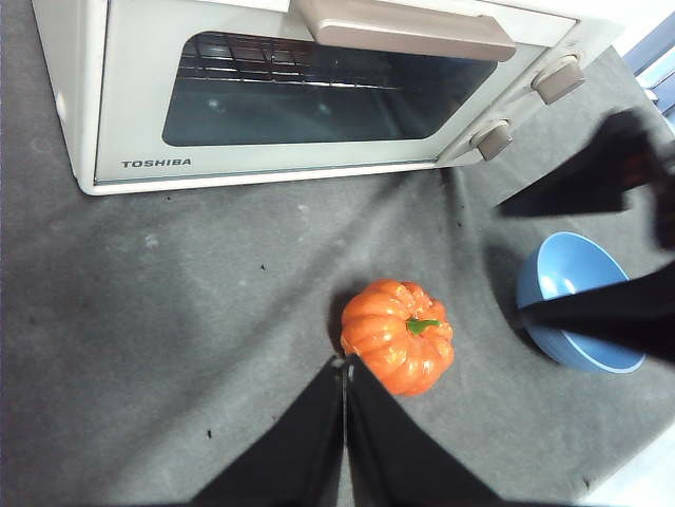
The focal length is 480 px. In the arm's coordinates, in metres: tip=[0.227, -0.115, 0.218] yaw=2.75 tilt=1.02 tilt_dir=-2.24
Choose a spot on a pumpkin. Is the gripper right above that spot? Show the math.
Pumpkin: at (397, 327)
Spot straight below the gripper: (209, 478)
Gap right in the picture ~ 0.104 m
Gap up in the picture ~ 0.093 m
Picture right, in the arm's axes = (cos(yaw), sin(yaw)) = (cos(2.75), sin(2.75)) = (-0.924, 0.382)
Picture up, in the arm's axes = (-sin(yaw), cos(yaw)) = (-0.382, -0.924)
Move = gap right * picture right + gap up * picture up = 0.104 * (-0.924, 0.382) + 0.093 * (-0.382, -0.924) = (-0.132, -0.046) m
Goal = tip + move = (0.227, -0.115) + (-0.132, -0.046) = (0.095, -0.161) m
Length of the move = sqrt((-0.132)**2 + (-0.046)**2) = 0.140 m
Lined up (within 0.02 m)? 0.140 >= 0.02, so no
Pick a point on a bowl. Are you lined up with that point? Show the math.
Bowl: at (567, 264)
Spot straight below the gripper: (209, 478)
Gap right in the picture ~ 0.329 m
Gap up in the picture ~ 0.219 m
Picture right, in the arm's axes = (cos(yaw), sin(yaw)) = (cos(2.75), sin(2.75)) = (-0.924, 0.382)
Picture up, in the arm's axes = (-sin(yaw), cos(yaw)) = (-0.382, -0.924)
Move = gap right * picture right + gap up * picture up = 0.329 * (-0.924, 0.382) + 0.219 * (-0.382, -0.924) = (-0.388, -0.077) m
Goal = tip + move = (0.227, -0.115) + (-0.388, -0.077) = (-0.161, -0.192) m
Length of the move = sqrt((-0.388)**2 + (-0.077)**2) = 0.396 m
Lined up (within 0.02 m)? 0.396 >= 0.02, so no
